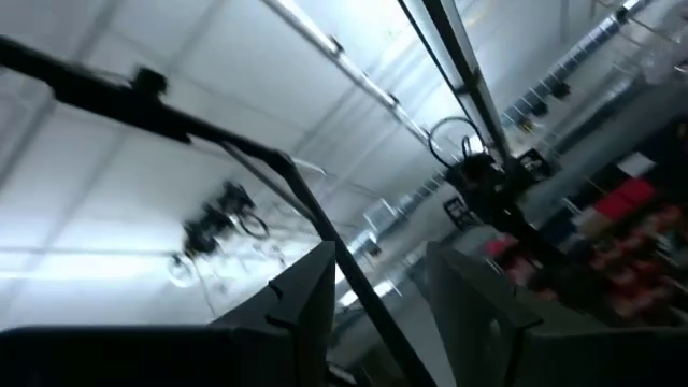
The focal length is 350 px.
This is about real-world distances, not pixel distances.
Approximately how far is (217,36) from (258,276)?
3039 millimetres

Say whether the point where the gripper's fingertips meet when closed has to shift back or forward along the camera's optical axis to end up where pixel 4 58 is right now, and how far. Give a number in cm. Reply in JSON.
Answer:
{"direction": "forward", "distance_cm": 39.8}

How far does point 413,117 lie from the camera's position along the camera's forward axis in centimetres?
351.4

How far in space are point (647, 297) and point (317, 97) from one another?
2461 mm

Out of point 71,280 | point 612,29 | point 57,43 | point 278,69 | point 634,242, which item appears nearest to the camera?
point 57,43

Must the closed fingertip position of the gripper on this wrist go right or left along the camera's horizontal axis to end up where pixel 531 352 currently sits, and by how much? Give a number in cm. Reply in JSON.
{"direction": "right", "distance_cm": 1.9}

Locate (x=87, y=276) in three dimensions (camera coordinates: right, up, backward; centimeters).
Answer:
(-226.2, -70.7, -301.5)

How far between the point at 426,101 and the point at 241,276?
2.887 meters

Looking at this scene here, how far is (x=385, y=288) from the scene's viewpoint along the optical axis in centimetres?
558.6

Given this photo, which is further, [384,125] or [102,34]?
[384,125]

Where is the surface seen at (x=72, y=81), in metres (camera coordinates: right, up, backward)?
(-0.453, 0.190, -0.570)

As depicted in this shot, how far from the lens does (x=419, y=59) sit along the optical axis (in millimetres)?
2971

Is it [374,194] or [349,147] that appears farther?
[374,194]

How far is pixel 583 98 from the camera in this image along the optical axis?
4325mm

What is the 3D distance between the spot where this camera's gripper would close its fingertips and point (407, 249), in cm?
526.9

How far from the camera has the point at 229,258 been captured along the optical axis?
3839 mm

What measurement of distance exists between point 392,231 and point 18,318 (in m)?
3.929

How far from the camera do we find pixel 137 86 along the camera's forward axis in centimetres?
64.1

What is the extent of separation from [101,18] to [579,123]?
4945 mm

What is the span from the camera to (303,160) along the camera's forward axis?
3.302 m

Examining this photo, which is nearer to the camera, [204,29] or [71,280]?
[204,29]

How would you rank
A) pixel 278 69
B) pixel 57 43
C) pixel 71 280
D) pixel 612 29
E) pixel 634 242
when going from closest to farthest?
pixel 57 43 < pixel 634 242 < pixel 278 69 < pixel 71 280 < pixel 612 29

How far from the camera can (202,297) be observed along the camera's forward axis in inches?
161.12

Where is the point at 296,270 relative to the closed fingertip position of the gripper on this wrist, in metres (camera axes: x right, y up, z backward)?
(-0.022, 0.001, 0.027)

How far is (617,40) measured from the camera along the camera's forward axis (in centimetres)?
385.5

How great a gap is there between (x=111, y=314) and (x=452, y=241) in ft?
14.532

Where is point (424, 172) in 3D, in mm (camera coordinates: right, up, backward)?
(983, 296, -4390)
